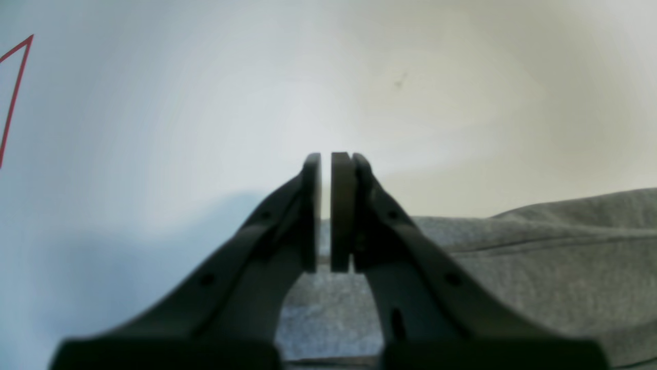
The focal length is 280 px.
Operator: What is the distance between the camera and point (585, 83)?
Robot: about 16.7 cm
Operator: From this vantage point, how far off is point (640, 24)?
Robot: about 16.6 cm
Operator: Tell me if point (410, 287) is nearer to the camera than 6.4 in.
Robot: yes
